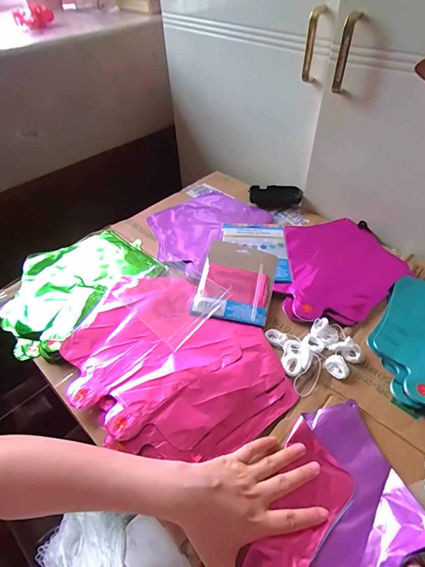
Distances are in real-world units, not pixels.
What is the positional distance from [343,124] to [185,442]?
0.572m

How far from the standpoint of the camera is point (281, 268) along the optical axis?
1.823 ft

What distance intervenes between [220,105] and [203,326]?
847mm

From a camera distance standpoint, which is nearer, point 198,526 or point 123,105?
point 198,526

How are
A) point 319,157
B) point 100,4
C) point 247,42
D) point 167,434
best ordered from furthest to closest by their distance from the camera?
point 100,4
point 247,42
point 319,157
point 167,434

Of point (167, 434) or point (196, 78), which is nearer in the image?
point (167, 434)

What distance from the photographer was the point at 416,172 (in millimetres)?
599

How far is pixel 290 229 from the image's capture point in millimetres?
651

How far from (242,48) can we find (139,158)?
17.56 inches

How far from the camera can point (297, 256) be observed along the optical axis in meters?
0.583

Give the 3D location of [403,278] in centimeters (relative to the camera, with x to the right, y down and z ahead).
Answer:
(31.8, -0.9, 54.1)

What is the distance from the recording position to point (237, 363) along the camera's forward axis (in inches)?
17.27

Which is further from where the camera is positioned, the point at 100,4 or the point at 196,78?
the point at 100,4

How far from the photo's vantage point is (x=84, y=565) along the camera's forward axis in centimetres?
42.6

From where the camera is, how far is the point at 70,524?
486 millimetres

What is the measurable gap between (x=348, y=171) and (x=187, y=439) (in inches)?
21.66

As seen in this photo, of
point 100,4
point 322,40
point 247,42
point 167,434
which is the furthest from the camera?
point 100,4

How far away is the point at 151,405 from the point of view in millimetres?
396

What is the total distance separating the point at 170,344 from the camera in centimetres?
46.3

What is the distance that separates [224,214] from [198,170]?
515 mm

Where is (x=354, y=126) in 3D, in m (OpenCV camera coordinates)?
(0.250, -0.275, 0.569)

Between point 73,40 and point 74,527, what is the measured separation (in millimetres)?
1055

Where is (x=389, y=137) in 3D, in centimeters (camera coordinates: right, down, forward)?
(31.4, -25.9, 57.4)
